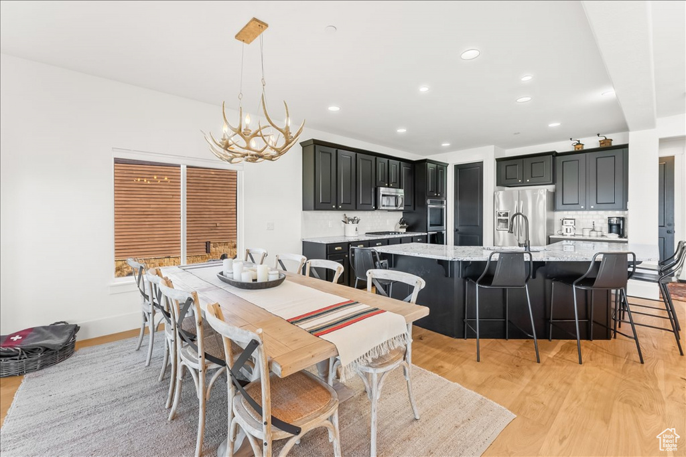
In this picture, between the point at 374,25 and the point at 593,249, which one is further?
the point at 593,249

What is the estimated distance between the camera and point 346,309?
5.51 feet

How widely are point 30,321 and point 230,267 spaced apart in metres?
2.14

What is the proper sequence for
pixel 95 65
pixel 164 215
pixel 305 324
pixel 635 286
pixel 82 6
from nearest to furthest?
1. pixel 305 324
2. pixel 82 6
3. pixel 95 65
4. pixel 164 215
5. pixel 635 286

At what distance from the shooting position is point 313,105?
379 centimetres

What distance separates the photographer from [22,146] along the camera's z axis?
275 centimetres

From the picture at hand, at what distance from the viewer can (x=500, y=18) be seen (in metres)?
2.11

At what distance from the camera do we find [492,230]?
6.06 m

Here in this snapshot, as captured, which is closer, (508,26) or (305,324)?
(305,324)

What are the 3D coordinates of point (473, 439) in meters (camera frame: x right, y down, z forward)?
(0.74, 1.20, 1.69)

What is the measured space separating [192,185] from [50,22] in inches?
73.9

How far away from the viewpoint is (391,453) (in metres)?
1.60

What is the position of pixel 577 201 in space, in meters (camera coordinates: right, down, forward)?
(4.18, -0.49, 5.31)

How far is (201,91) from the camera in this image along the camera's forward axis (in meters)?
3.40

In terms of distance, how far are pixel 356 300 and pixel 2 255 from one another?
3279 mm

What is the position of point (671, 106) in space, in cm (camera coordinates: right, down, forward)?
(423, -157, 382)

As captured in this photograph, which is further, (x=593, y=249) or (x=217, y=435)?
(x=593, y=249)

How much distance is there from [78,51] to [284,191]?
8.62 ft

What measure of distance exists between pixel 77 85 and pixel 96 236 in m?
1.53

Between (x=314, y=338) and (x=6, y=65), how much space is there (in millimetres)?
3761

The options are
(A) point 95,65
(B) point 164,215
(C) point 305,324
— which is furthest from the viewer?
(B) point 164,215

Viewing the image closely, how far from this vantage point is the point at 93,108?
3.07 m

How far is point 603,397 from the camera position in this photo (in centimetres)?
206
